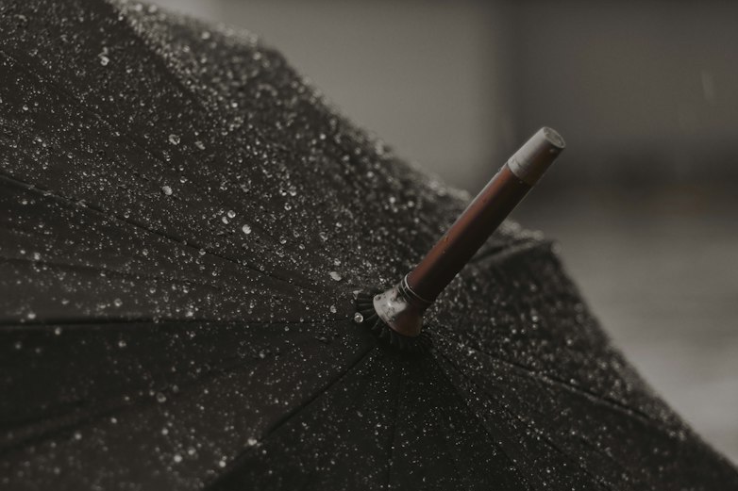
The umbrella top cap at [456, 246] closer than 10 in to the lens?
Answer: nope
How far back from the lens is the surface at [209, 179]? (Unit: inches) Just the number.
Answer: 29.9
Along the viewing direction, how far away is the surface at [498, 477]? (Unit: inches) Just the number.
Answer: 29.2
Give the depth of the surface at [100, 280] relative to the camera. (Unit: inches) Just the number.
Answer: 27.7
